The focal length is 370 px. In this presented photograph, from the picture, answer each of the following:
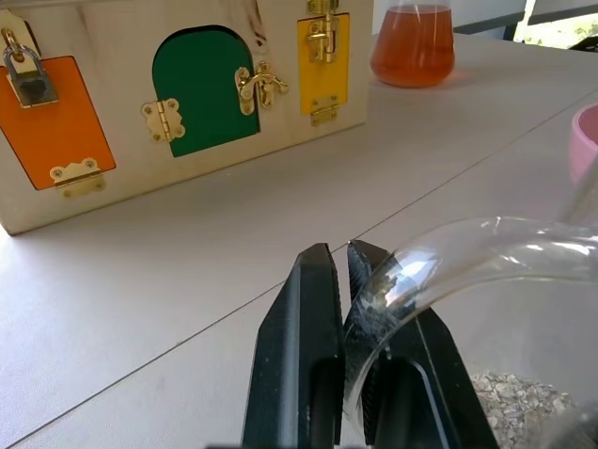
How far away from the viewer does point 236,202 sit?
0.806ft

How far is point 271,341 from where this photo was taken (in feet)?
0.215

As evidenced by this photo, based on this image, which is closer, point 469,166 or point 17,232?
point 17,232

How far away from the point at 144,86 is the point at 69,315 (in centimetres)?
13.4

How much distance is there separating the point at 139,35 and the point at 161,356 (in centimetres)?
17.2

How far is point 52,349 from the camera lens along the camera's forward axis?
16.4 centimetres

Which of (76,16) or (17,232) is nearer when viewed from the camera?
(76,16)

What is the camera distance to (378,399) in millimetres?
66

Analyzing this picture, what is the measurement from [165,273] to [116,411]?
0.074m

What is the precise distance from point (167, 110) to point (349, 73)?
0.483 ft

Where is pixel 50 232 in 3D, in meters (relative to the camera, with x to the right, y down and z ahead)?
(-0.155, 0.005, 0.228)

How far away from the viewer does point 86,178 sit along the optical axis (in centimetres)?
22.8

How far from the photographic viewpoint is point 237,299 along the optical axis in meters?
0.183

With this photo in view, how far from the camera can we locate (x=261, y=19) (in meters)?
0.238

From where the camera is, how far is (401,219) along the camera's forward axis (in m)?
0.223

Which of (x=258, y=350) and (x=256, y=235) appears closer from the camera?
(x=258, y=350)

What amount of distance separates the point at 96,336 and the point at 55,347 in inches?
0.68

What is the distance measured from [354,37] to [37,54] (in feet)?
0.681

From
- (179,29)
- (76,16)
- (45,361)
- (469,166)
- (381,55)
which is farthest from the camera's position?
(381,55)

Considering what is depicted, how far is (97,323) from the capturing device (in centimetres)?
17.5

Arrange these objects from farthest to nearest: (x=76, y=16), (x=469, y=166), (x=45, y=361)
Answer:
(x=469, y=166)
(x=76, y=16)
(x=45, y=361)

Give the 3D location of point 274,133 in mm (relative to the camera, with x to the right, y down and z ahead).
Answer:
(-19, -70, 287)

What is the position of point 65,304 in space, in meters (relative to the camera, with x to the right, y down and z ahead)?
(-0.118, 0.040, 0.185)
